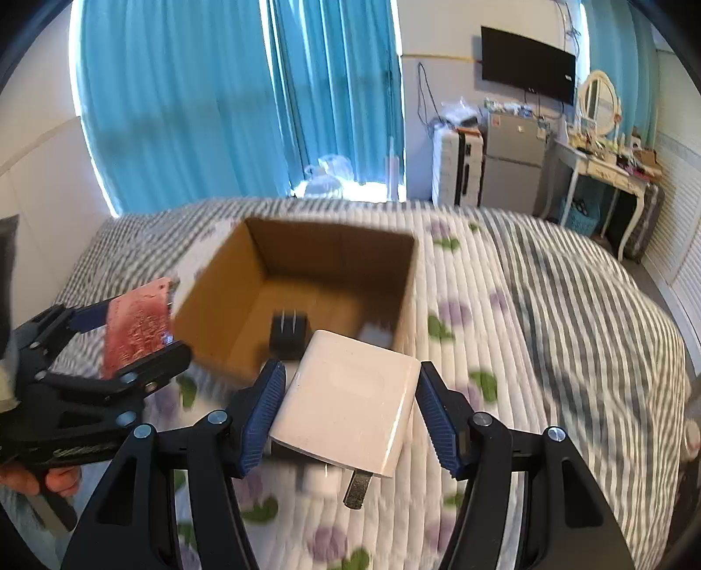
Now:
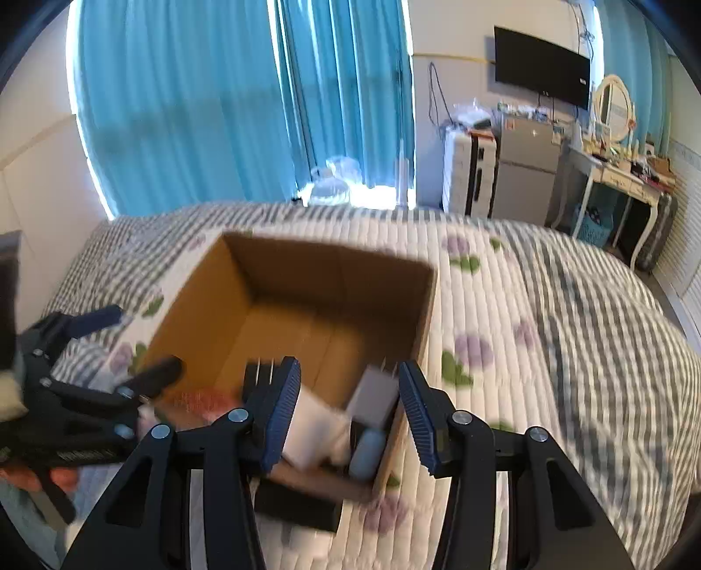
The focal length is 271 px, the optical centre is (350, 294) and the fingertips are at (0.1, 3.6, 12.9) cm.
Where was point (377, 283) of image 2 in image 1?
[372, 256]
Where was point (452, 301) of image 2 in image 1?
[435, 273]
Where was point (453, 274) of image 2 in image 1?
[436, 252]
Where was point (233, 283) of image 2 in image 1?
[249, 262]
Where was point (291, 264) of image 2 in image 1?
[301, 243]
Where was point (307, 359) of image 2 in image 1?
[315, 322]
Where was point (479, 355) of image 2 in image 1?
[460, 316]
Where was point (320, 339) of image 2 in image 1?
[324, 306]
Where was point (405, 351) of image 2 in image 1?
[397, 313]
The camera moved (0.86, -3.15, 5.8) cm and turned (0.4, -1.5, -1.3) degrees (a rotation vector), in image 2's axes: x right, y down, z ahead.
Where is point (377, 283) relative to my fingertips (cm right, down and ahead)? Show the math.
In image 1: (372, 256)
Lens distortion: small
With the camera's turn undone = (372, 256) rotated by (-0.4, 1.5, 1.3) degrees = (380, 258)
Shift in y = 258 − 283 = -25 px
Pixels from centre = 258 − 294 = -36 px
Depth = (focal length × move down − pixels from centre × move ahead) / shift = (271 × (-3.15) − (-36) × 5.8) / (-25) = (-853.65 − (-208.8)) / (-25) = -644.85 / (-25) = 25.8 cm
Right of the camera = (x − centre x) × depth / focal length = (377 − 350) × 25.8 / 271 = 2.6 cm
Down from the camera = (y − centre y) × depth / focal length = (283 − 294) × 25.8 / 271 = -1.0 cm
From the fingertips = (right, down, depth) − fingertips = (2.6, -1.0, 25.8) − (0.1, 3.6, 12.9) = (2.5, -4.6, 12.9) cm
Would closing now pinch that exact spot? no
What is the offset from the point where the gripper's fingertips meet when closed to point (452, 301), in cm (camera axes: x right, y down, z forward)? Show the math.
In image 1: (435, 273)
Lens distortion: small
With the camera's turn undone = (435, 273) rotated by (-0.4, 1.5, 1.3) degrees = (443, 277)
Shift in y = 277 − 301 = -24 px
Pixels from centre = 277 − 294 = -17 px
Depth = (focal length × move down − pixels from centre × move ahead) / shift = (271 × (-3.15) − (-17) × 5.8) / (-24) = (-853.65 − (-98.6)) / (-24) = -755.05 / (-24) = 31.5 cm
Right of the camera ≈ 12.5 cm
Down from the camera ≈ 0.8 cm
From the fingertips = (right, down, depth) − fingertips = (12.5, 0.8, 31.5) − (0.1, 3.6, 12.9) = (12.4, -2.8, 18.6) cm
Would closing now pinch that exact spot? no
